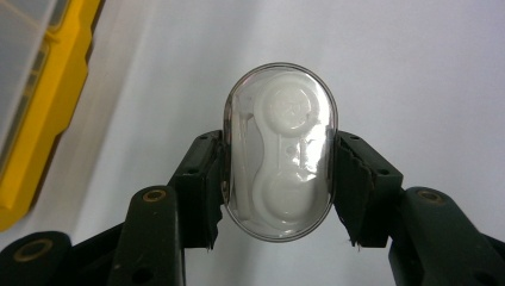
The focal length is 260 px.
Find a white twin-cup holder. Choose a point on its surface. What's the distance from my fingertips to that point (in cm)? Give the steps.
Where the fingertips would meet: pixel (274, 160), depth ≈ 11.4 cm
White twin-cup holder: pixel (281, 109), depth ≈ 7.9 cm
Ahead = object depth - fingertip depth = 7.9 - 11.4 = -3.5 cm
Right of the fingertips ≈ -0.1 cm
Down from the fingertips ≈ -1.8 cm
Straight-line distance = √(ahead² + right² + down²) = √((-3.5)² + (-0.1)² + (-1.8)²) = 3.9 cm
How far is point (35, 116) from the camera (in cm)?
17.9
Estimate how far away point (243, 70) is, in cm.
20.3
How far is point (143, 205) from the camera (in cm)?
6.4
